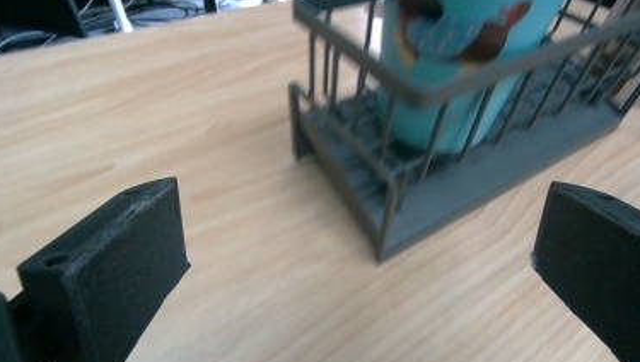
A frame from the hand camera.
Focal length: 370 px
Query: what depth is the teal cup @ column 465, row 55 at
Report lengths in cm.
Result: 14.3 centimeters
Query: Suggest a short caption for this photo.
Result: Gripper approaching a desktop rack
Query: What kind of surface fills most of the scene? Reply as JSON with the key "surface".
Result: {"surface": "light wood-grain tabletop"}
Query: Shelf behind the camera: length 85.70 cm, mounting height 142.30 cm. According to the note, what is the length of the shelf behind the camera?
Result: The shelf behind the camera is 85.70 cm long.
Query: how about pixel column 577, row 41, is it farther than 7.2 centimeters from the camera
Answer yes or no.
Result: yes
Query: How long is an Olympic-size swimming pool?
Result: 50 metres
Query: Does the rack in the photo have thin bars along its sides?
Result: Yes, it does.
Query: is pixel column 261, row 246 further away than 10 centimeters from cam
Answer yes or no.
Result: yes
